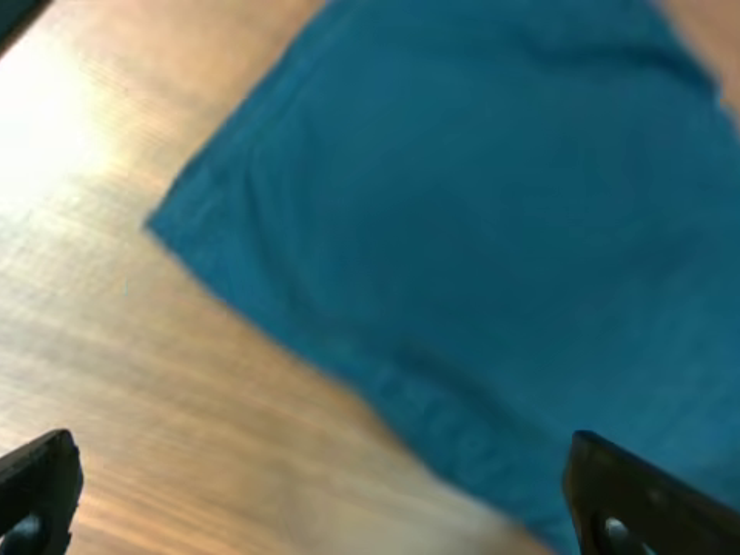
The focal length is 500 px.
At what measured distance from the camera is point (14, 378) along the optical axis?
0.211 meters

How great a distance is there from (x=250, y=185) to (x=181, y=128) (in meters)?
0.043

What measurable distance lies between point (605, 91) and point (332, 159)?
17.5 cm

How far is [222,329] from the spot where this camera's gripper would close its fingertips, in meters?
0.158

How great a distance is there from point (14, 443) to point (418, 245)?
0.215 meters

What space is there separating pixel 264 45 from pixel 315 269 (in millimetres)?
117

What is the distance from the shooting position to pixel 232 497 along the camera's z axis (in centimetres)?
23.8

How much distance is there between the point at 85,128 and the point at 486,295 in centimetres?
22.0

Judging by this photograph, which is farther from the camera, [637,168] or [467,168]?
[637,168]

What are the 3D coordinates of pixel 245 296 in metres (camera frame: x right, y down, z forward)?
(-0.062, 0.010, 0.243)

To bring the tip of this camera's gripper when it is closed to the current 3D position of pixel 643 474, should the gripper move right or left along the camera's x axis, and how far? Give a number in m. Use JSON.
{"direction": "right", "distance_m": 0.049}

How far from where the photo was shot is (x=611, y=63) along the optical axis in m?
0.312

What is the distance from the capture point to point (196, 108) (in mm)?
239

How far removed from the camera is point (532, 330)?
0.289m

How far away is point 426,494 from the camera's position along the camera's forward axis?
0.267m

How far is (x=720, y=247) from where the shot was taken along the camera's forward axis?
33.0cm

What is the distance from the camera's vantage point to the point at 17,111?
215mm

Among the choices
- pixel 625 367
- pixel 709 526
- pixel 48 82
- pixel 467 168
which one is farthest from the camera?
pixel 625 367

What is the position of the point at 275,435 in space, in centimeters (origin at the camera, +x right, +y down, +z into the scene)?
(-4.7, 7.8, 24.5)

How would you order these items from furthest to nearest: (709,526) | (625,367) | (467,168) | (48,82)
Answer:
(625,367) > (467,168) > (48,82) > (709,526)

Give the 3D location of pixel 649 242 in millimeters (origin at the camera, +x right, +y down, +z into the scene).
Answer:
(168, -21, 315)

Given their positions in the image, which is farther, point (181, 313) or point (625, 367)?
point (625, 367)

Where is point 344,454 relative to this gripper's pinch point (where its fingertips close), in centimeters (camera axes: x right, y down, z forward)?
(-0.4, 5.6, 16.0)

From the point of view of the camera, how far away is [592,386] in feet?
0.980

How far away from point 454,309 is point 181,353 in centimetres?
14.3

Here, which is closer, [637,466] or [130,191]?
[637,466]

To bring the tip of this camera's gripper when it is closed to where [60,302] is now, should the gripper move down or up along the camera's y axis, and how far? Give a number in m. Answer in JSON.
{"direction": "up", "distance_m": 0.022}
